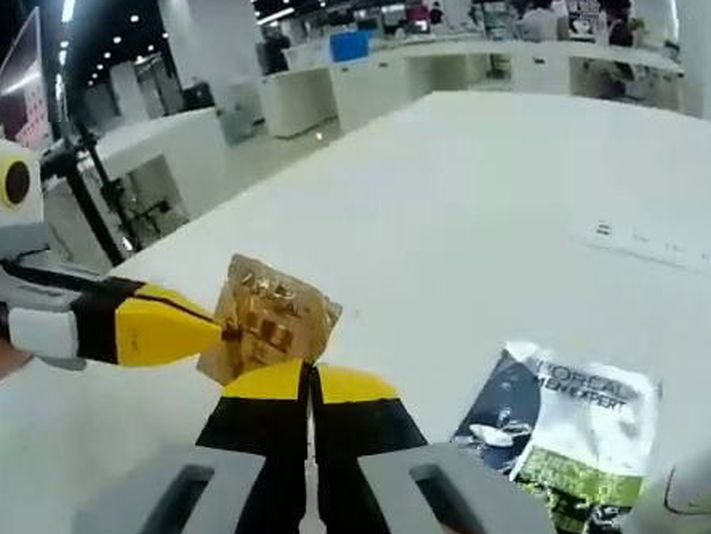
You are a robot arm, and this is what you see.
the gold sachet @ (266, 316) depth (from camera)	0.135 metres
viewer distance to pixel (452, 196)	0.383 metres
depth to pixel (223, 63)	3.522 metres
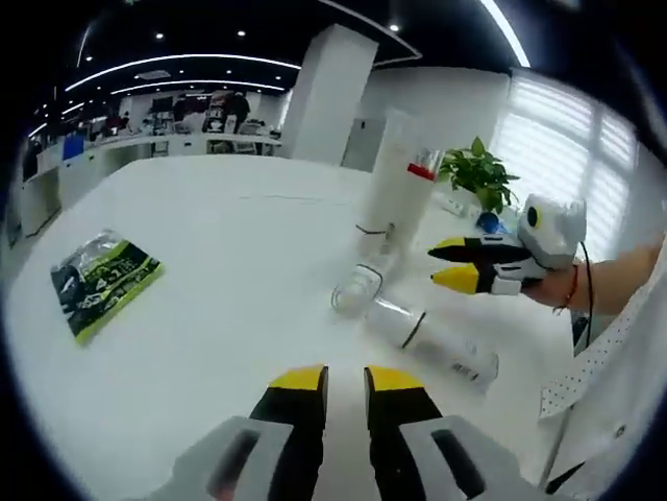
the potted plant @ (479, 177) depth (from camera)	0.738 metres
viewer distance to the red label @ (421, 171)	0.248 metres
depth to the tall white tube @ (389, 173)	0.236 metres
